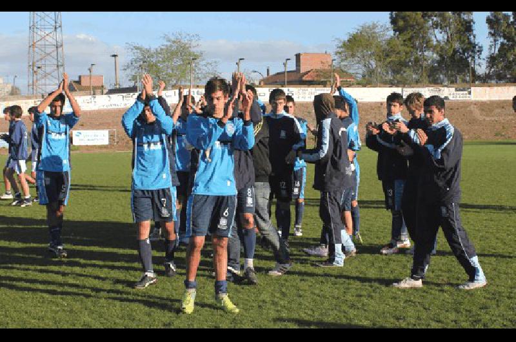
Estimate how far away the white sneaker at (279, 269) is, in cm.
760.5
